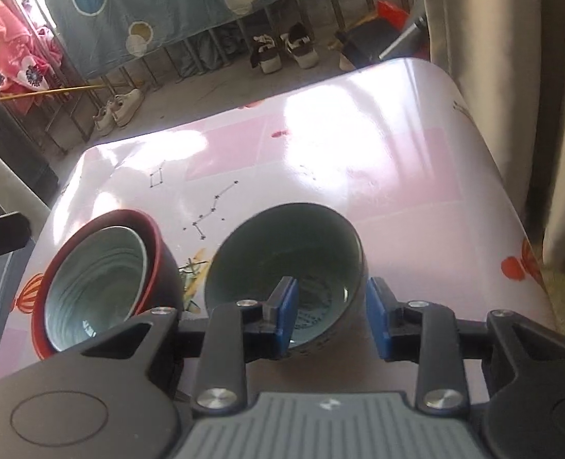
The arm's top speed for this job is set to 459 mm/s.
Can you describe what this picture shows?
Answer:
A black gripper is in front of a pale bowl on a glossy pink and white table, with more bowls to the left and shoes on the floor behind.
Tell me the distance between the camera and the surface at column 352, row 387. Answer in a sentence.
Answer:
The surface at column 352, row 387 sits 25.5 centimeters from the camera.
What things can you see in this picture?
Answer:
Bowls, a table, shoes, curtain-like fabric, black gripper
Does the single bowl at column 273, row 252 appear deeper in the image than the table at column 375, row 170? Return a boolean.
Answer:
false
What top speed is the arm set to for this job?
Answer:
459 mm/s
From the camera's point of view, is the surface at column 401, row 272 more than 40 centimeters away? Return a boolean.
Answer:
false
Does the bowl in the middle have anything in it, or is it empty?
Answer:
The bowl in the middle looks empty.
